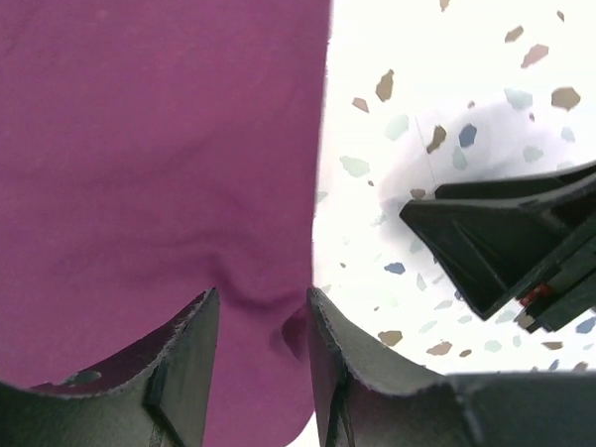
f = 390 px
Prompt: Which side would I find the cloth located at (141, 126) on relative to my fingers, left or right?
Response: left

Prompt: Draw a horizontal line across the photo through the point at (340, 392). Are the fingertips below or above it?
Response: Above.

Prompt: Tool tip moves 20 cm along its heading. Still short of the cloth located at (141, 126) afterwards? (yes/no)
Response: No.

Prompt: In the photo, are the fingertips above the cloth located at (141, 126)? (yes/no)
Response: No.

